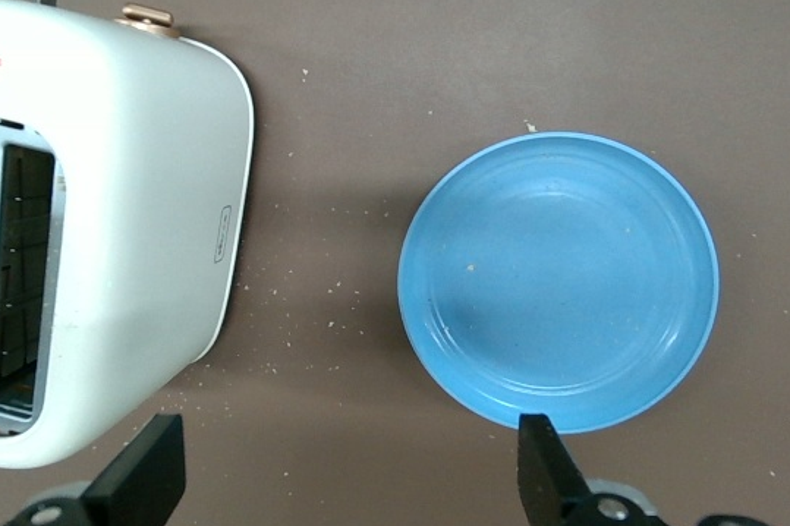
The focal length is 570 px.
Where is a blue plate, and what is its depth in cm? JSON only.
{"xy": [557, 279], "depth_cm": 37.9}
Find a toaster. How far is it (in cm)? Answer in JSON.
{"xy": [101, 132], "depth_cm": 24.3}
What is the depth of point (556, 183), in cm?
36.7
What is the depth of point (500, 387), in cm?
38.9
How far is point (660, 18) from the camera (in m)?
0.352
